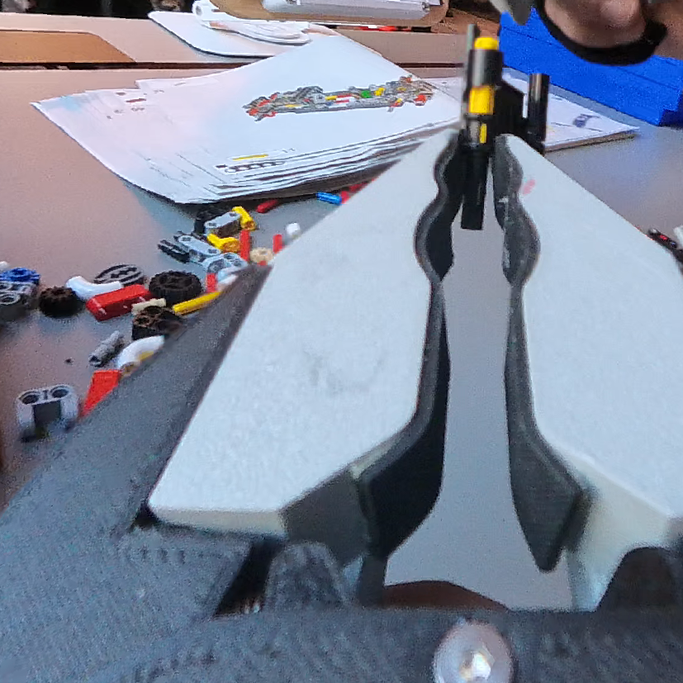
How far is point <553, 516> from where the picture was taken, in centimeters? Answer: 7.5 cm.
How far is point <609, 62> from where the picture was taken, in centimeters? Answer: 26.9 cm.
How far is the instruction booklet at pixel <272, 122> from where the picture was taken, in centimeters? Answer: 48.4 cm.
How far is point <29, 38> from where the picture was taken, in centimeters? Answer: 60.3 cm.
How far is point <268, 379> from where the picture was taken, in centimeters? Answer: 8.4 cm.
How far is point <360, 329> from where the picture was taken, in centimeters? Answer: 8.8 cm.
